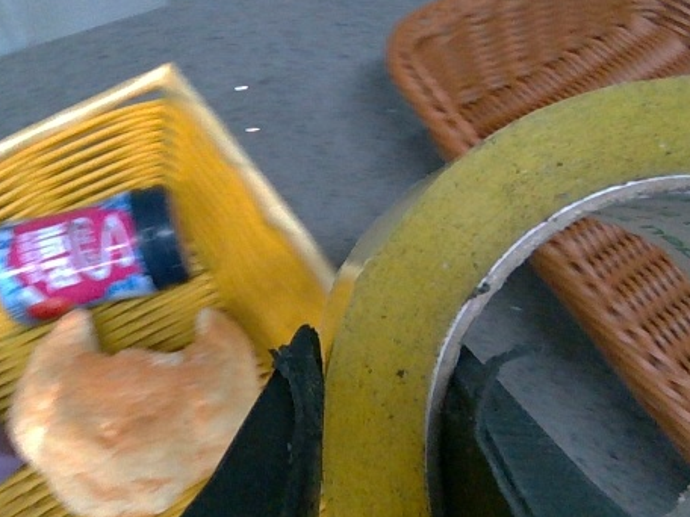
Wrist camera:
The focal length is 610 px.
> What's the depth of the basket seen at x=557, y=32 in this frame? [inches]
14.1
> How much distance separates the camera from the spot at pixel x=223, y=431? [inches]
8.9
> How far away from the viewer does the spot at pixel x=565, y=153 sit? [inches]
3.5
